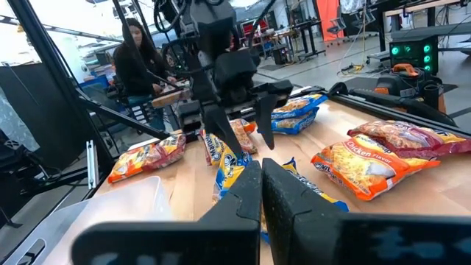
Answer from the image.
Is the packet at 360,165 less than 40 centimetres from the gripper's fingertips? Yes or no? yes
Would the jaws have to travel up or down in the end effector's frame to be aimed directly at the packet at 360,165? down
